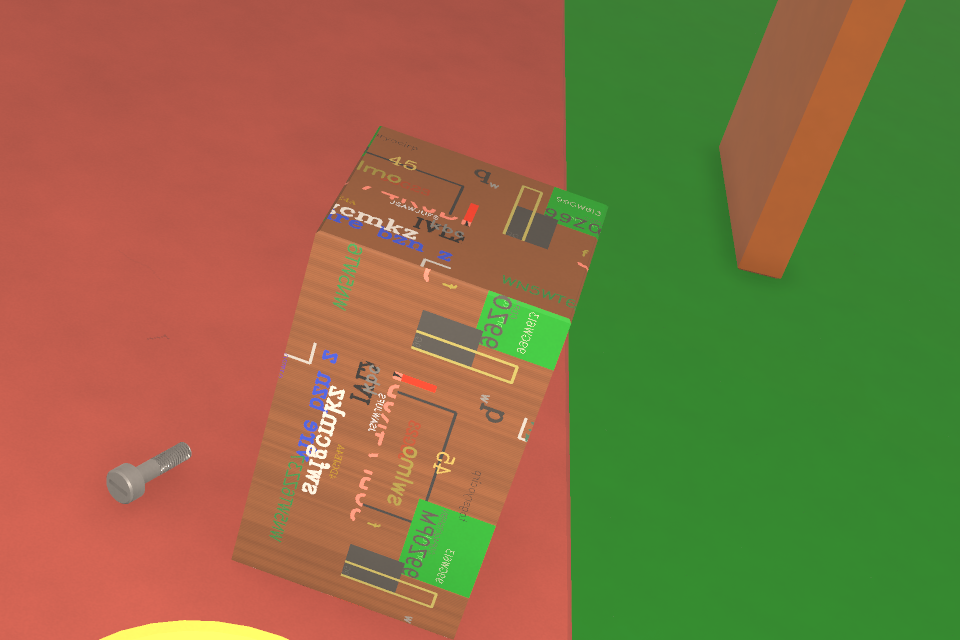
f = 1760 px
Question: Give me the depth of the box @ (414, 378). Measure in centimetres. Round it. Number only.
Answer: 48

Question: Tell me the distance between the box @ (414, 378) and the bolt @ (135, 478). Measure in centimetres. Round it. Number only.
Answer: 11

Question: What's the as-the-crow-flies distance from the point at (366, 381) to the point at (463, 182)? Measure in centimetres. Round it. Number only.
Answer: 6

Question: How much more remote from the camera is the point at (631, 361) than the point at (310, 349)? Measure in centimetres. Round it. Number only.
Answer: 169

Question: i need the depth for the point at (406, 91)
Measure in centimetres. Round it. Number only.
Answer: 79

